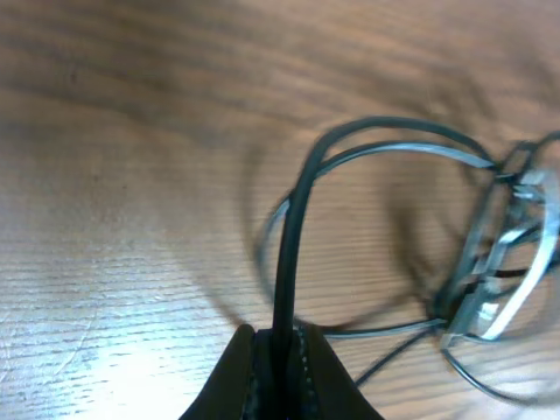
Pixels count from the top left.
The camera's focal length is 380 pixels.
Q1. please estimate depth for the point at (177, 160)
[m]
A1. ~0.180 m

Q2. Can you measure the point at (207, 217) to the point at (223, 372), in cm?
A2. ~12.5 cm

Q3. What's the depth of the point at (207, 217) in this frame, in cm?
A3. ~18.7 cm

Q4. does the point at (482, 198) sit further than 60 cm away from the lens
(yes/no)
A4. No

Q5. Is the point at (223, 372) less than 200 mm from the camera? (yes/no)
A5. Yes

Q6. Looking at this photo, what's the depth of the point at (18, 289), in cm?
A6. ~15.5 cm

